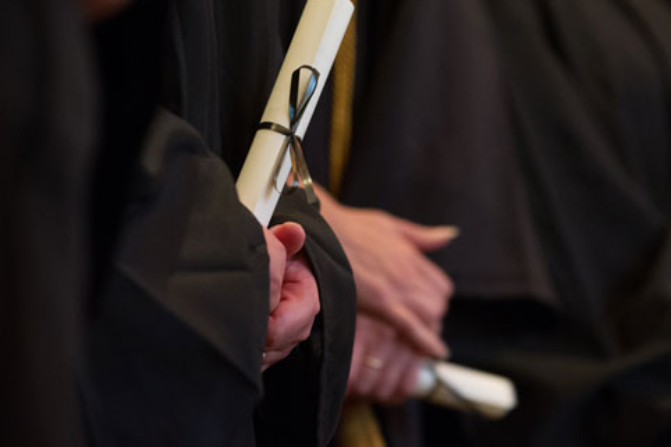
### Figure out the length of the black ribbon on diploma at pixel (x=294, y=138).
Roughly 9.1 cm

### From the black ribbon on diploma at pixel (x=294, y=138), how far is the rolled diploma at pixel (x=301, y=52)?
Roughly 6.5 cm

